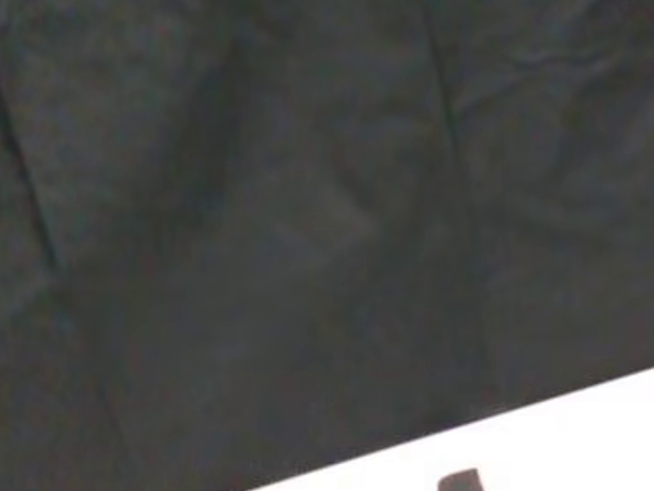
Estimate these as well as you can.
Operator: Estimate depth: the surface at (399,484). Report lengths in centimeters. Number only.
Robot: 53.8
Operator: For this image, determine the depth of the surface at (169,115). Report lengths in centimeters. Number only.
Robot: 52.9
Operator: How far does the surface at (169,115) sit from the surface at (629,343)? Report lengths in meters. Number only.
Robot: 0.273
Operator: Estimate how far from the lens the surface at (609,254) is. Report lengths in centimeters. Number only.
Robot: 57.2
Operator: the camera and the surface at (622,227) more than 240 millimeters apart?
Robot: Yep
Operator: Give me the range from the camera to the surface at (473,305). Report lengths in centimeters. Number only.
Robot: 56.8
